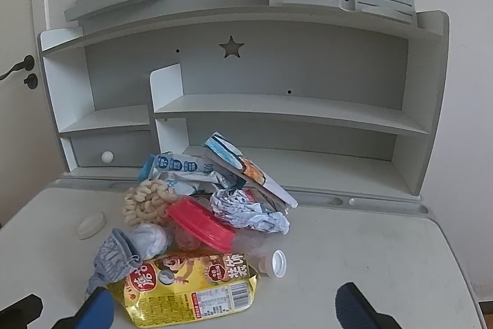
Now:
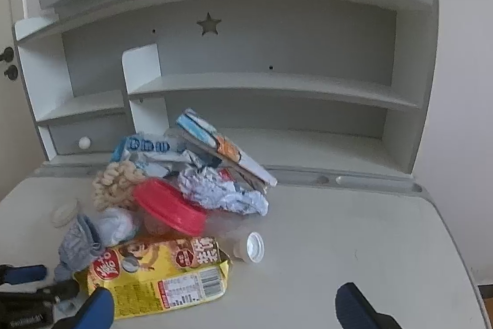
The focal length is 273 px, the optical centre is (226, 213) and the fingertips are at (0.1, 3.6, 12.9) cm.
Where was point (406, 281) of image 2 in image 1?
[413, 294]
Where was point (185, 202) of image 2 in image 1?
[216, 221]
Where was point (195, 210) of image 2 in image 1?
[226, 228]
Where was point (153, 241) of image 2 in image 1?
[187, 256]
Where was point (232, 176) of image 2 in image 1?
[255, 197]
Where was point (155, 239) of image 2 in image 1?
[188, 254]
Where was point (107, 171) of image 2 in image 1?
[139, 188]
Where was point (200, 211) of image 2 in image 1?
[230, 229]
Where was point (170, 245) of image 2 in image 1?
[203, 260]
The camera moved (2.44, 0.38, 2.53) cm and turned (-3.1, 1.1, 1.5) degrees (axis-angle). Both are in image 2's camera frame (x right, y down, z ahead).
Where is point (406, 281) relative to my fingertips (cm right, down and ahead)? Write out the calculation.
Match in image 1: (413, 294)
Lens distortion: too large to triangulate
Depth ~ 23.8 cm
Right of the camera ~ 19.2 cm
Down from the camera ~ 7.2 cm
From the fingertips = (right, down, depth) - fingertips = (19.2, 7.2, 23.8) - (0.1, 3.6, 12.9) = (19.1, 3.6, 10.9) cm
Would closing now pinch that exact spot? no
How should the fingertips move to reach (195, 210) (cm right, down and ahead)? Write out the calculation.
Match in image 1: (226, 228)
Lens distortion: small
Without the rotation = (226, 228) rotated by (3.1, -1.1, -1.5) degrees = (221, 213)
Shift in x = 221 - 195 = 26 px
Pixels from centre = 221 - 226 = -5 px
Depth = (focal length * move right - pixels from centre * move ahead) / shift = (273 * 2.44 - (-5) * 2.53) / 26 = (666.12 - (-12.65)) / 26 = 678.77 / 26 = 26.1 cm
Right of the camera = (x - centre x) * depth / focal length = (195 - 226) * 26.1 / 273 = -3.0 cm
Down from the camera = (y - centre y) * depth / focal length = (210 - 213) * 26.1 / 273 = -0.3 cm
From the fingertips = (right, down, depth) - fingertips = (-3.0, -0.3, 26.1) - (0.1, 3.6, 12.9) = (-3.1, -3.9, 13.2) cm
Would closing now pinch that exact spot? no
